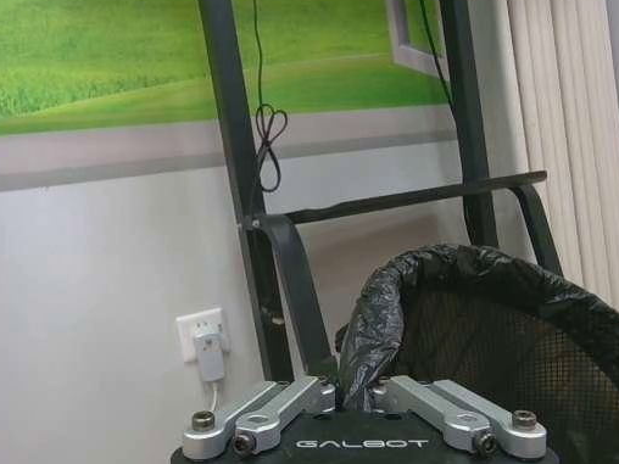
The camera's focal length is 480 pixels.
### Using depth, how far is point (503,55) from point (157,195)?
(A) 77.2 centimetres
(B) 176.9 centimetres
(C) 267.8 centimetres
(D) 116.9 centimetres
(A)

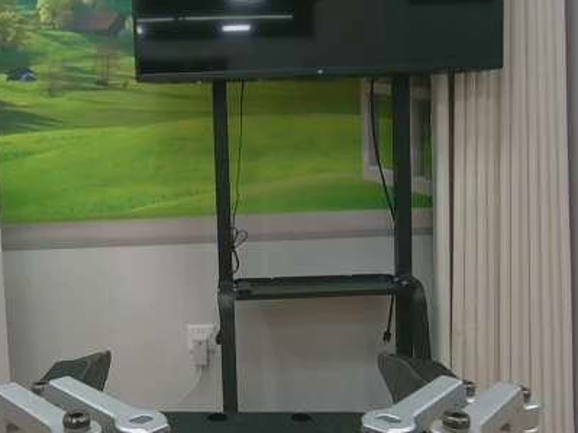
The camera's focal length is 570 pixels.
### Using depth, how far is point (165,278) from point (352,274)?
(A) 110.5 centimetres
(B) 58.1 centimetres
(B)

